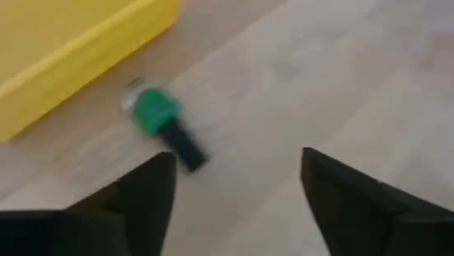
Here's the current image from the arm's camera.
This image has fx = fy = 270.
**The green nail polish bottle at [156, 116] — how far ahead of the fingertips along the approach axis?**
4.3 cm

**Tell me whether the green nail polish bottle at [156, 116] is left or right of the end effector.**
left

